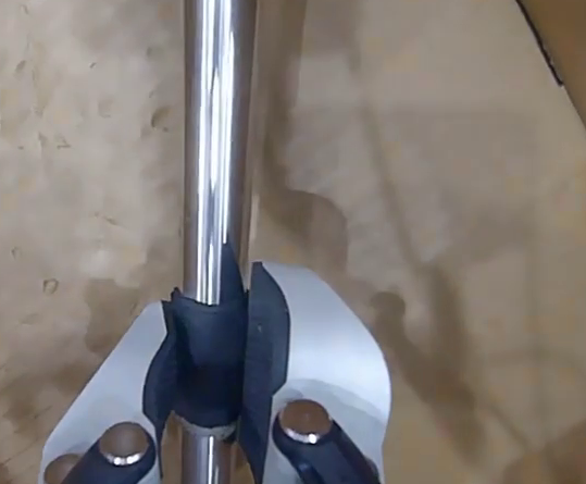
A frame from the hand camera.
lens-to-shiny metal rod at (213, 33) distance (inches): 3.8
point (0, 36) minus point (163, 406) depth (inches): 1.3
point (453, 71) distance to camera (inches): 5.6
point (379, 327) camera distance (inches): 6.3
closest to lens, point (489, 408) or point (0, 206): point (0, 206)
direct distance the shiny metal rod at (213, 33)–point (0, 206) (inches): 3.5
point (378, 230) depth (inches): 6.0
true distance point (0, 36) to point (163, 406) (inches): 4.2
